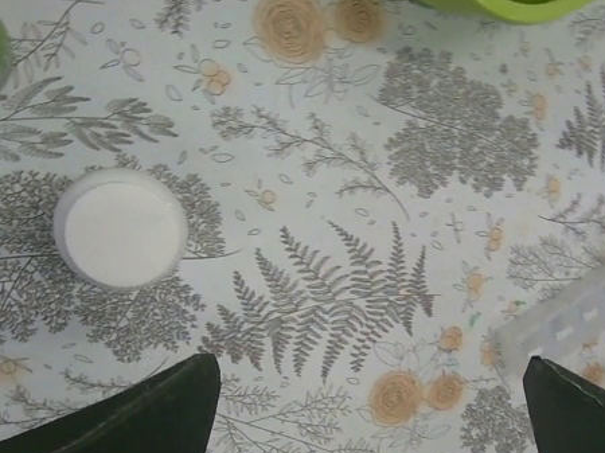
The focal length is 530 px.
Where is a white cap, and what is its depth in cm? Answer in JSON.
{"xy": [120, 225], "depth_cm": 18.9}
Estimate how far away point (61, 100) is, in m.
0.25
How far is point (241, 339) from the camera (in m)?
0.31
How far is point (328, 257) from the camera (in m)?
0.32
